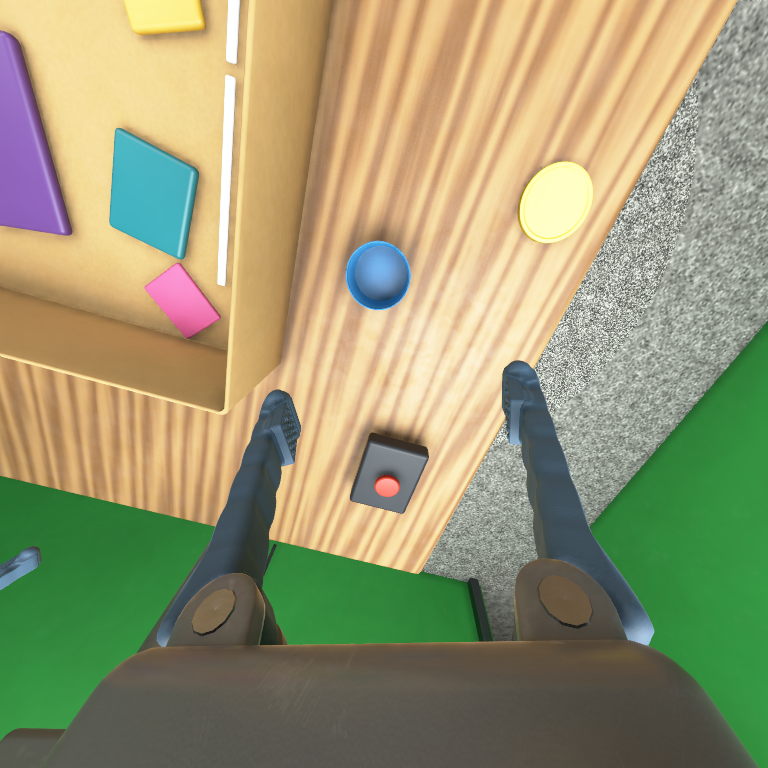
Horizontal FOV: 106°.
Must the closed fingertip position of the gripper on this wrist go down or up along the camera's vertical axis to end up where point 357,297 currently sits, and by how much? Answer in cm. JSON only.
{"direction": "up", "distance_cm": 13.5}

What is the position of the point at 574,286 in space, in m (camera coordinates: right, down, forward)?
(0.297, -0.152, 0.444)

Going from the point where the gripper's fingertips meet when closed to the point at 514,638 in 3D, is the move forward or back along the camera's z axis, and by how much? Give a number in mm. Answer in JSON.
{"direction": "back", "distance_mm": 110}

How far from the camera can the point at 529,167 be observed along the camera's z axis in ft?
1.26

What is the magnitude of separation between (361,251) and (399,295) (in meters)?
0.08

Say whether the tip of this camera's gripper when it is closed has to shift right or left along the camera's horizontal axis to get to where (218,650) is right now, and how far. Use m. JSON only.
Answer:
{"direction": "left", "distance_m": 0.037}

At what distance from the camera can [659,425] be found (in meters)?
1.34

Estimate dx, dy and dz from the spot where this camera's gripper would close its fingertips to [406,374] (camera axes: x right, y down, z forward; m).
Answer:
(0.034, -0.026, 0.342)

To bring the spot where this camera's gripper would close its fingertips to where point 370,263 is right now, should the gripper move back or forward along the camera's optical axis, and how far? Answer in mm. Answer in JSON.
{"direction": "forward", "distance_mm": 266}

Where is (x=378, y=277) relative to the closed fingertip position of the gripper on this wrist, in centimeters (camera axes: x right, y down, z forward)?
(-1.6, -17.7, 27.4)

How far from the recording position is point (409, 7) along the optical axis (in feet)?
1.08

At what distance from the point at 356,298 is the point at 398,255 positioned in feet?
0.32

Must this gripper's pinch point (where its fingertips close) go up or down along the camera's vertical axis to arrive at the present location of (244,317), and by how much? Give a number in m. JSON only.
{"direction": "up", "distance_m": 0.086}

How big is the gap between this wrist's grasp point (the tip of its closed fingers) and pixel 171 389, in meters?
0.34

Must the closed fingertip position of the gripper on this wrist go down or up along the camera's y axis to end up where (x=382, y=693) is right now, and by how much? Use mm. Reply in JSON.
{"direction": "down", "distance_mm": 37}

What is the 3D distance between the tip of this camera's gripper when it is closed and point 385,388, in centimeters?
35.6

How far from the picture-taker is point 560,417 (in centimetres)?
134.8

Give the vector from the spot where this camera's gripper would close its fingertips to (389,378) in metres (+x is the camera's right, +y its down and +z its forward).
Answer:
(0.003, -0.019, 0.347)

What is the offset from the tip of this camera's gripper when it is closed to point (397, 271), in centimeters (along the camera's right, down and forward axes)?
(1.4, -18.4, 26.9)

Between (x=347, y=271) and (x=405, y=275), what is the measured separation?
100mm
